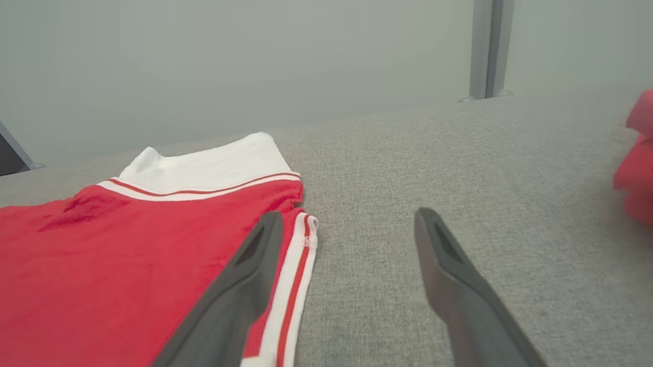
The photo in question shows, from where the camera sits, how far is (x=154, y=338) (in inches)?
6.13

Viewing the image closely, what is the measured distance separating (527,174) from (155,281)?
0.754ft

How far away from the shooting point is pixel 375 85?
0.57 m

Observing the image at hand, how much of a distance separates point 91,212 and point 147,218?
0.170 ft

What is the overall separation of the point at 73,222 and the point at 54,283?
2.49 inches

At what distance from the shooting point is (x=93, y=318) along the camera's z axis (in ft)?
0.58

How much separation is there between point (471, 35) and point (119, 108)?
0.65m

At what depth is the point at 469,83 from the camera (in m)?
0.56

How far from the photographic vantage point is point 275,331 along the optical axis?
5.88 inches

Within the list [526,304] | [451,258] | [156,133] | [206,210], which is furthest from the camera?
[156,133]

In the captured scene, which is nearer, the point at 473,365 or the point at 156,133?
the point at 473,365

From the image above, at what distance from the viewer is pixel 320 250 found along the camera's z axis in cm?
18.5

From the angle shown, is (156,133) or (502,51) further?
(156,133)

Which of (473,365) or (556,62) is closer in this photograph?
(473,365)

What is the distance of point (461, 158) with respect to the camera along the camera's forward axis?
0.23m

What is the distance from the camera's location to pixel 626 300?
0.431 ft

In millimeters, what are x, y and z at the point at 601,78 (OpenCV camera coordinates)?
(486, -185, 536)

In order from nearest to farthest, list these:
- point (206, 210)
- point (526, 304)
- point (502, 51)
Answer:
point (526, 304)
point (206, 210)
point (502, 51)

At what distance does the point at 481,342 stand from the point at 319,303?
0.348 ft

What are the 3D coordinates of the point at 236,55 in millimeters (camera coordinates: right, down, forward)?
(-153, -219, 557)

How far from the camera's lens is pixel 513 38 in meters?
0.51

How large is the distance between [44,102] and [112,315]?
65.2 cm

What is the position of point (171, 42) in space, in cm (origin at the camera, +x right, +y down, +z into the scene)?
(-26.0, -23.7, 54.8)
